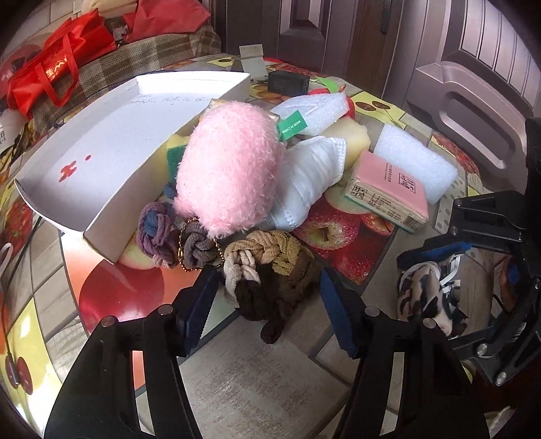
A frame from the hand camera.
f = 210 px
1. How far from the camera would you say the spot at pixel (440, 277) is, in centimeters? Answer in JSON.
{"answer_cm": 8.6}
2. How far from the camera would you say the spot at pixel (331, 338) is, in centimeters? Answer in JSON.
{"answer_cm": 10.3}
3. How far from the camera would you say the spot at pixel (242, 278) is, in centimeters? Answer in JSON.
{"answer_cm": 10.2}
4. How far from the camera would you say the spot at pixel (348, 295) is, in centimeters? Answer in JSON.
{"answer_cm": 8.6}
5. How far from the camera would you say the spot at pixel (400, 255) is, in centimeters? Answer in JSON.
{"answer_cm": 13.0}
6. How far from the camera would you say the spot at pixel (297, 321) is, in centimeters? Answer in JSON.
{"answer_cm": 10.9}
